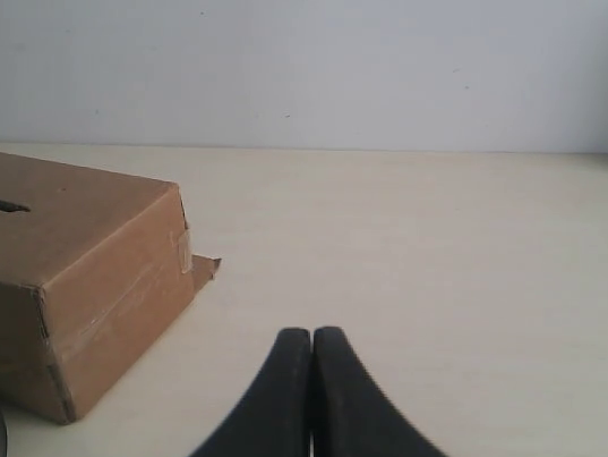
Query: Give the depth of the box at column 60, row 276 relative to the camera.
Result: It's about 0.306 metres away.
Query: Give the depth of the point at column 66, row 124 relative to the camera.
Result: It's about 0.723 metres away.
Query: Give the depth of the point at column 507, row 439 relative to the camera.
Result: It's about 0.333 metres away.
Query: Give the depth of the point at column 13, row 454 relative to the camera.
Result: It's about 0.334 metres away.
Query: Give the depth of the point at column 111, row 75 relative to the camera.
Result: It's about 0.679 metres away.
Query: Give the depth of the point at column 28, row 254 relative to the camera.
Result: It's about 0.320 metres away.
